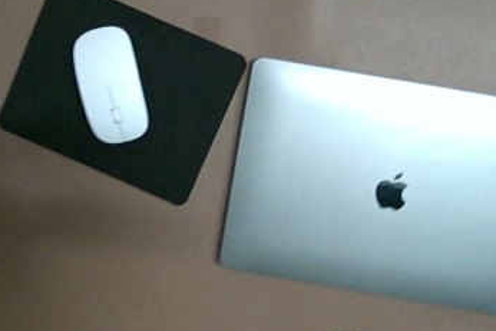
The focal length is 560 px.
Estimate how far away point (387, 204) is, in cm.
53.9
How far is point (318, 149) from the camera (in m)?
0.538
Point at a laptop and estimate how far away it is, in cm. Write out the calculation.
Location: (377, 185)
Edge pixels: (374, 293), (410, 81)
Size in the image = √((410 - 374)² + (293 - 81)²) = 215 px
True size ≈ 21.1 cm
Depth = focal length × true size / size in the image = 560 × 21.1 / 215 = 55.0 cm
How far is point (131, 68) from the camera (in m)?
0.531
